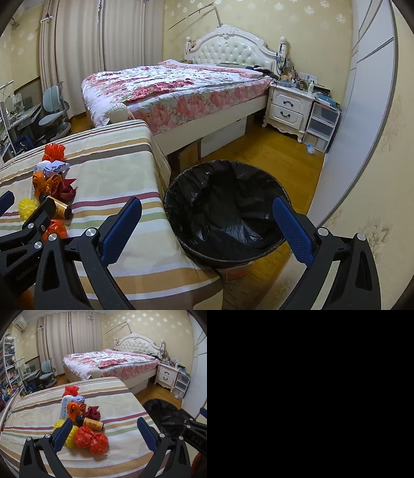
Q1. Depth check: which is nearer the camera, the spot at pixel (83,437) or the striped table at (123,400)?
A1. That would be the spot at pixel (83,437).

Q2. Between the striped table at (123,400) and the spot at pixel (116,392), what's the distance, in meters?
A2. approx 0.061 m

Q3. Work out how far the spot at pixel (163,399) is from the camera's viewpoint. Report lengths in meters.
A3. It's about 1.217 m away.

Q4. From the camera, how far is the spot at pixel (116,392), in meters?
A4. 0.343 m from the camera.

